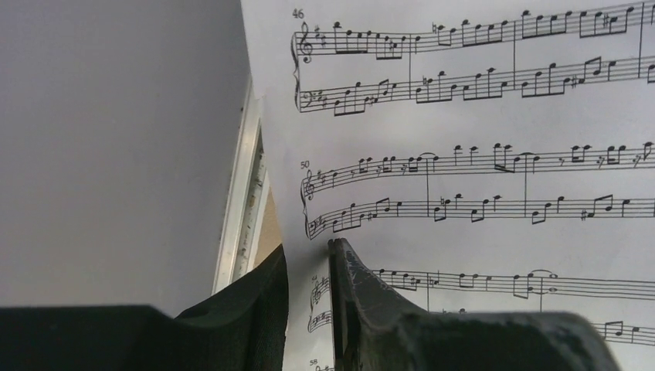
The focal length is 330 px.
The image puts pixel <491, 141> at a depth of 12.9 centimeters.
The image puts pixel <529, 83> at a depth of 12.3 centimeters.
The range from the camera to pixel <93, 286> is 14.8 centimeters.
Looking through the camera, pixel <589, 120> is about 12.2 centimeters away.
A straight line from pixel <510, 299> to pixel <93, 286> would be 18.3 centimeters long.
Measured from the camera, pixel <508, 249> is 13.5 centimeters away.
